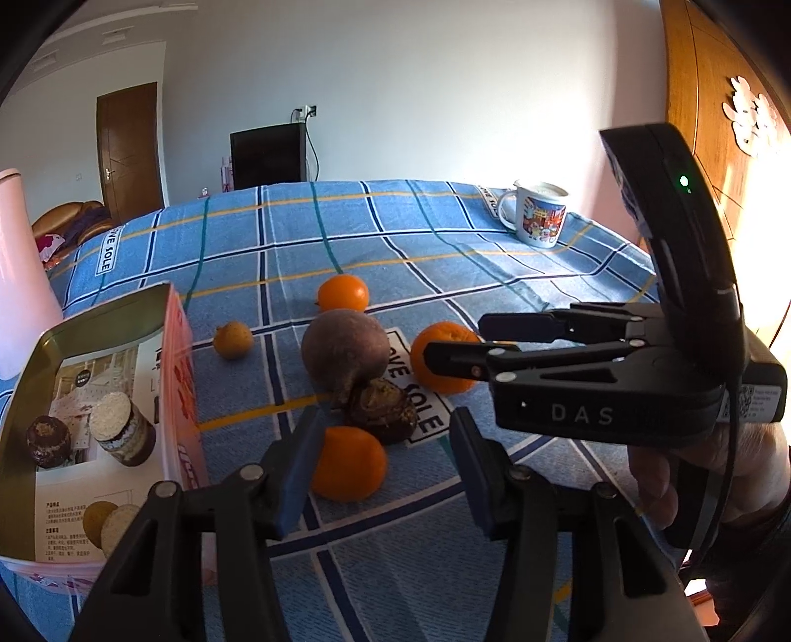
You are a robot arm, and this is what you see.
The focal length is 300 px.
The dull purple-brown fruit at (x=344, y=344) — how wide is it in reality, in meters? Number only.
0.047
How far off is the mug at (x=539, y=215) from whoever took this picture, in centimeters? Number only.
39.6
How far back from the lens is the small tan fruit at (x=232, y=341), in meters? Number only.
0.181
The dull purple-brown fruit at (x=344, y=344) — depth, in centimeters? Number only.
15.3
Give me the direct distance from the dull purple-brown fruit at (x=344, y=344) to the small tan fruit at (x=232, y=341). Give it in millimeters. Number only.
85
